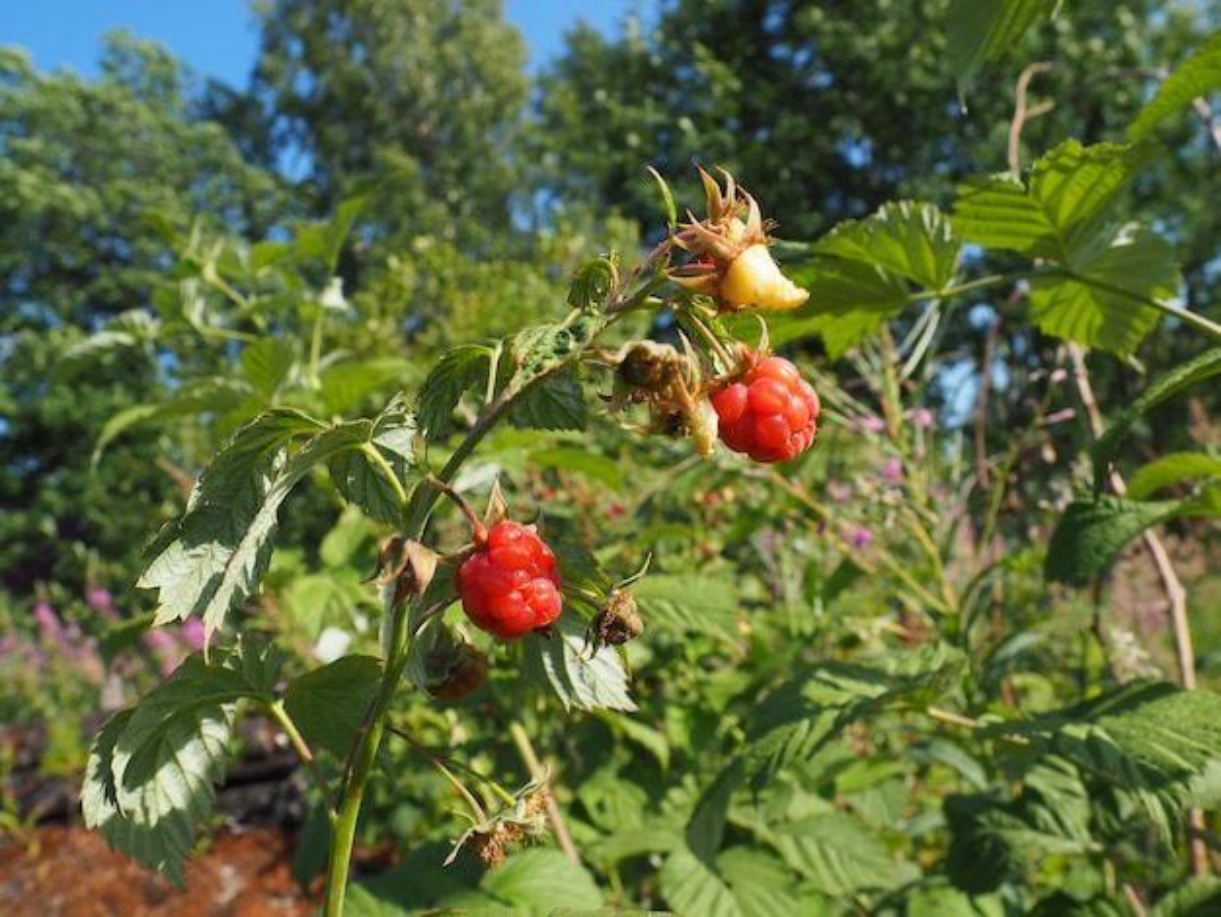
Tell me the width of the ripe red raspberry seen at <510, 582> in the real world.
=> 1.5 centimetres.
Depth reading at the ripe red raspberry seen at <510, 582>?
(1) 4.7 centimetres (2) 18.9 centimetres (3) 2.3 centimetres (4) 9.4 centimetres
=> 2
How far is the sunlit leaf seen at <170, 757> from where the picture was taken?
(1) 11.0 centimetres (2) 21.8 centimetres (3) 7.8 centimetres (4) 15.5 centimetres
=> 2
